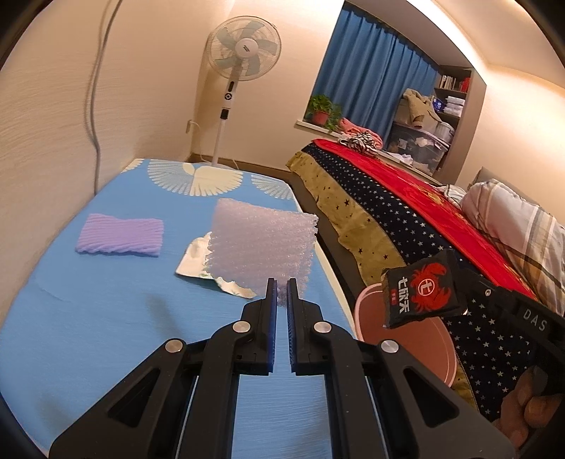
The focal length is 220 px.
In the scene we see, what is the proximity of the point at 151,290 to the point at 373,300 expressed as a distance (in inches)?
15.00

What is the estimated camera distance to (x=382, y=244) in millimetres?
544

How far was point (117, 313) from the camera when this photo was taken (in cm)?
17.9

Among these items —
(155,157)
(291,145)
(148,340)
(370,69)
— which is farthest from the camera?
(370,69)

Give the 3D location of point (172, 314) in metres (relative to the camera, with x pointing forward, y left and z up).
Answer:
(0.211, 0.125, -0.095)

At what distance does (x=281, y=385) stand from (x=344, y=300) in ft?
0.55

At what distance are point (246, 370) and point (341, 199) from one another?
0.76 meters

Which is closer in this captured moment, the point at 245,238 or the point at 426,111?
the point at 245,238

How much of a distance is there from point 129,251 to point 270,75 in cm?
152.8

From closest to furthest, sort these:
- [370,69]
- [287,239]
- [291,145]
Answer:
[287,239] → [291,145] → [370,69]

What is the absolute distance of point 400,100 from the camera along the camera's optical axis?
201.2cm

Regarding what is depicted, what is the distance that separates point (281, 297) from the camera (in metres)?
0.12

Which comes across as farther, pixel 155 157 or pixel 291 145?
pixel 291 145

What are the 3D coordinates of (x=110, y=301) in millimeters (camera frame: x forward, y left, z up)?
(185, 201, -83)

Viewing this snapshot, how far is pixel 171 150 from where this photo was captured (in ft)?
3.06

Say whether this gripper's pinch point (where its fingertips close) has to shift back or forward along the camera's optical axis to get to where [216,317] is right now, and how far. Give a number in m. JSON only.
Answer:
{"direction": "forward", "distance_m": 0.099}

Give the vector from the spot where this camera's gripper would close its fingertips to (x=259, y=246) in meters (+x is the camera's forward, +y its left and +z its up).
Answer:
(0.011, 0.015, 0.024)

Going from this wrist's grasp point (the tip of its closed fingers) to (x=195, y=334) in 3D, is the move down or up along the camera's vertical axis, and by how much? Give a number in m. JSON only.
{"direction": "down", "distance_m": 0.077}

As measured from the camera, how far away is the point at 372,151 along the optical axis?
3.389 ft

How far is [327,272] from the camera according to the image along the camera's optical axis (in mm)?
349

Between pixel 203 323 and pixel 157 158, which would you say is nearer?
pixel 203 323

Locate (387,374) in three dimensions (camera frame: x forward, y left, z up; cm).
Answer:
(5.1, -3.3, -4.5)

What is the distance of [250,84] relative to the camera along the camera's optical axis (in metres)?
1.28

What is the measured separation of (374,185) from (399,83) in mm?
2404

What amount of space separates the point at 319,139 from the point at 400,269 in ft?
3.70

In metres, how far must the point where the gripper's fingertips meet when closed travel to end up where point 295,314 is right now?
0.04

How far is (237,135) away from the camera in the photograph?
1.48 metres
